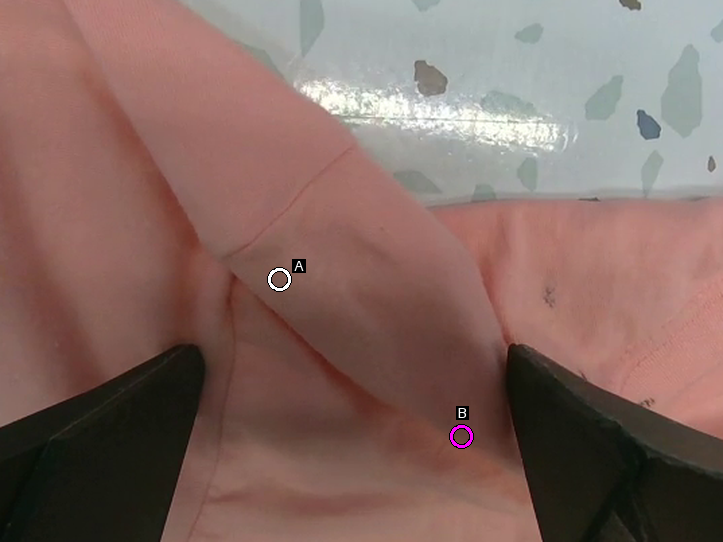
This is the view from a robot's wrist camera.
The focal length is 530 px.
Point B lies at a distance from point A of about seven centimetres.
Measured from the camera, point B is fifteen centimetres away.
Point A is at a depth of fourteen centimetres.
